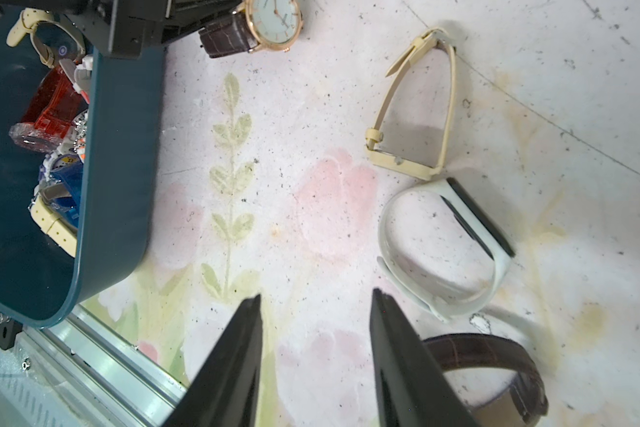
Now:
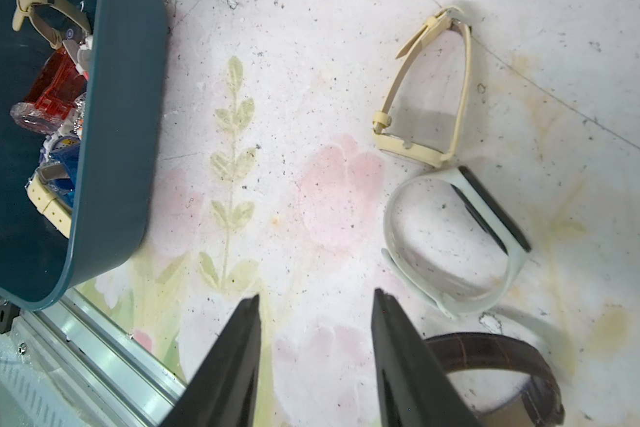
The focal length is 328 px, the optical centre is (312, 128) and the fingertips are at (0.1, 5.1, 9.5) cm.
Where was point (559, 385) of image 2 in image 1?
[543, 379]
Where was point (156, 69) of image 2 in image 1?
[154, 87]
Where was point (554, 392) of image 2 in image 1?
[538, 385]
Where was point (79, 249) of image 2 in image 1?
[85, 266]
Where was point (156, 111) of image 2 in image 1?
[155, 127]
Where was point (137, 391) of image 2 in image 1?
[138, 395]
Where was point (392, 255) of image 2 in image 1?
[387, 263]
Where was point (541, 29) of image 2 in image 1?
[520, 48]
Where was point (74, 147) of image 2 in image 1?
[75, 165]
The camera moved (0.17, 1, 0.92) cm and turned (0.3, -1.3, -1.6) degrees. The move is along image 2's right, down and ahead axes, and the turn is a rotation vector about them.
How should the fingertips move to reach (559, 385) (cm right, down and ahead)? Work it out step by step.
Same point in image 1: (543, 379)
Lens distortion: small
Without the rotation = (543, 379) rotated by (-0.3, 1.3, 1.6) degrees = (548, 392)
Shift in x = 548 − 559 = -11 px
Pixels from centre = 548 − 312 = 236 px
Depth = (focal length × move right − pixels from centre × move ahead) / shift = (328 × 0.17 − 236 × 0.92) / (-11) = (55.76 − 217.12) / (-11) = -161.36 / (-11) = 14.7 cm
Right of the camera ≈ 11.2 cm
Down from the camera ≈ 10.8 cm
Offset = (right, down, depth) − fingertips = (11.2, 10.8, 14.7) − (0.1, 5.1, 9.5) = (11.1, 5.7, 5.2) cm
Would the fingertips close on that exact spot? no
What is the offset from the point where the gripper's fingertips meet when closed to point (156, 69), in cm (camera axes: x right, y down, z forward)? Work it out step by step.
Same point in image 1: (154, 87)
Lens distortion: small, but non-square pixels can throw off triangulation
Estimated depth ≈ 25.5 cm
Right of the camera ≈ -12.1 cm
Down from the camera ≈ -4.2 cm
Offset = (right, down, depth) − fingertips = (-12.1, -4.2, 25.5) − (0.1, 5.1, 9.5) = (-12.2, -9.3, 16.0) cm
Would the fingertips close on that exact spot? no
